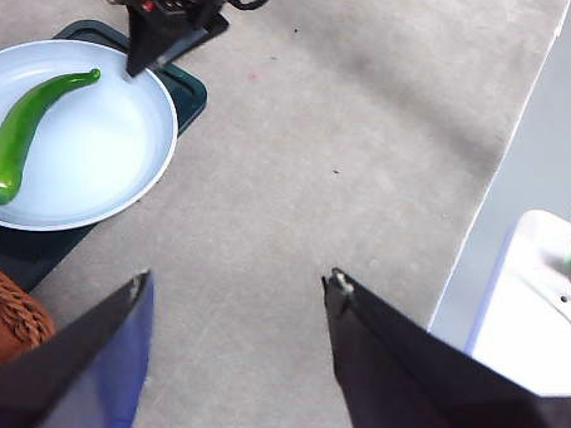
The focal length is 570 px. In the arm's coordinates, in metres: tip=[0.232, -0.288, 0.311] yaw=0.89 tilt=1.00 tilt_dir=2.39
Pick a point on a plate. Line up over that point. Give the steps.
Plate: at (132, 193)
Spot straight below the gripper: below the image
Gap right in the image ≈ -0.061 m
Gap up in the image ≈ 0.205 m
Image right, in the arm's axes = (cos(yaw), sin(yaw)) = (cos(0.89), sin(0.89)) = (0.629, 0.777)
Image up, in the arm's axes = (-sin(yaw), cos(yaw)) = (-0.777, 0.629)
Move = gap right × image right + gap up × image up = -0.061 × (0.629, 0.777) + 0.205 × (-0.777, 0.629) = (-0.198, 0.082) m
Goal = tip + move = (0.232, -0.288) + (-0.198, 0.082) = (0.034, -0.206) m
Length of the move = √((-0.198)² + 0.082²) = 0.214 m
Lined up before moving (within 0.02 m)? 0.214 ≥ 0.02, so no
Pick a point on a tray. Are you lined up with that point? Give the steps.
Tray: at (188, 85)
Spot straight below the gripper: below the image
Gap right in the image ≈ -0.023 m
Gap up in the image ≈ 0.338 m
Image right, in the arm's axes = (cos(yaw), sin(yaw)) = (cos(0.89), sin(0.89)) = (0.629, 0.777)
Image up, in the arm's axes = (-sin(yaw), cos(yaw)) = (-0.777, 0.629)
Move = gap right × image right + gap up × image up = -0.023 × (0.629, 0.777) + 0.338 × (-0.777, 0.629) = (-0.277, 0.195) m
Goal = tip + move = (0.232, -0.288) + (-0.277, 0.195) = (-0.045, -0.093) m
Length of the move = √((-0.277)² + 0.195²) = 0.339 m
Lined up (within 0.02 m)? 0.339 ≥ 0.02, so no
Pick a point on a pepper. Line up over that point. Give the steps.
Pepper: at (26, 134)
Spot straight below the gripper: below the image
Gap right in the image ≈ -0.150 m
Gap up in the image ≈ 0.249 m
Image right, in the arm's axes = (cos(yaw), sin(yaw)) = (cos(0.89), sin(0.89)) = (0.629, 0.777)
Image up, in the arm's axes = (-sin(yaw), cos(yaw)) = (-0.777, 0.629)
Move = gap right × image right + gap up × image up = -0.150 × (0.629, 0.777) + 0.249 × (-0.777, 0.629) = (-0.288, 0.040) m
Goal = tip + move = (0.232, -0.288) + (-0.288, 0.040) = (-0.056, -0.248) m
Length of the move = √((-0.288)² + 0.040²) = 0.291 m
Lined up before moving (within 0.02 m)? 0.291 ≥ 0.02, so no
